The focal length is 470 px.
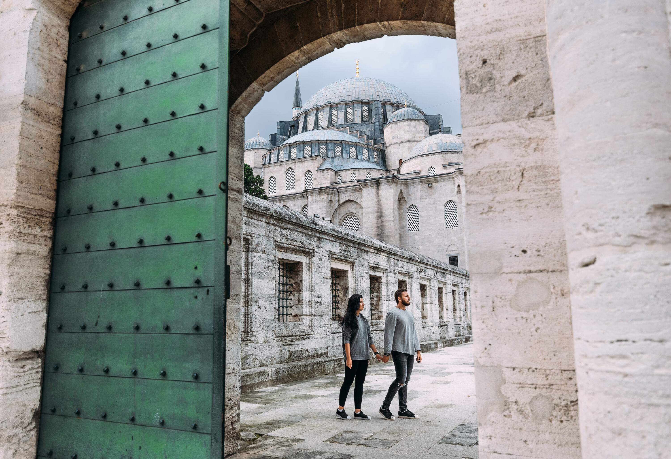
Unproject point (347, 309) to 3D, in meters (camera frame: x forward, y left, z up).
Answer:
(5.44, -0.14, -0.93)

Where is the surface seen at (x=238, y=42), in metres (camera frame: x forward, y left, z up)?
(4.20, 0.87, 1.68)

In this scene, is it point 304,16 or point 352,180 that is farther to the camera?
point 352,180

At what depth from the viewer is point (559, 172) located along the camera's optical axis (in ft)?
6.05

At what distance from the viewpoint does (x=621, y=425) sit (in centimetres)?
146

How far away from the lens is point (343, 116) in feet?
181

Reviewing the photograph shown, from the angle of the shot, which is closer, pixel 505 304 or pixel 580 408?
pixel 580 408

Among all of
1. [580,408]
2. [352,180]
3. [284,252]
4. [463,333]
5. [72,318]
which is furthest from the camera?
[352,180]

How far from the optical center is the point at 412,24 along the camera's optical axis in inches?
152

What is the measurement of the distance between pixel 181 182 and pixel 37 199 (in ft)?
3.76

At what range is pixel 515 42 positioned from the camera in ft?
6.97

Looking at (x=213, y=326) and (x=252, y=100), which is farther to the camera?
(x=252, y=100)

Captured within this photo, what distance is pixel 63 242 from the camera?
122 inches

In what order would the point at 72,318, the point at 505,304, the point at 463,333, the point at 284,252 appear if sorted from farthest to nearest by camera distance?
the point at 463,333 > the point at 284,252 > the point at 72,318 > the point at 505,304

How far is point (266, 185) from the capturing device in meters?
45.8

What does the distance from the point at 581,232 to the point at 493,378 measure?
707mm

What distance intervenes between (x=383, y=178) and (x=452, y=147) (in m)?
6.94

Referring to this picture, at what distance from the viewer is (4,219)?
2.95 m

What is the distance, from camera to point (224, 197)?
2.56 m

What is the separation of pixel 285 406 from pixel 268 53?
4.17 meters

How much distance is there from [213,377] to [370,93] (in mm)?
56710

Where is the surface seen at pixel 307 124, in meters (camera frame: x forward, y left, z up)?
(56.03, 3.37, 12.57)

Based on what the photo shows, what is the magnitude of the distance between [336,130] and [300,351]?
4517 centimetres
